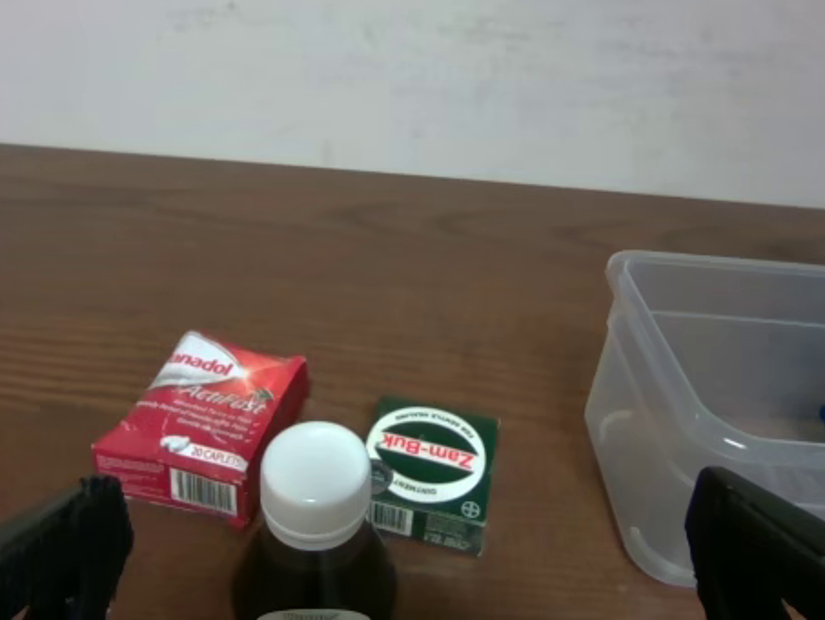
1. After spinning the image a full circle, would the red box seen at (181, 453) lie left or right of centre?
left
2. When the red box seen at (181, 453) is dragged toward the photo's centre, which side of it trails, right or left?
left
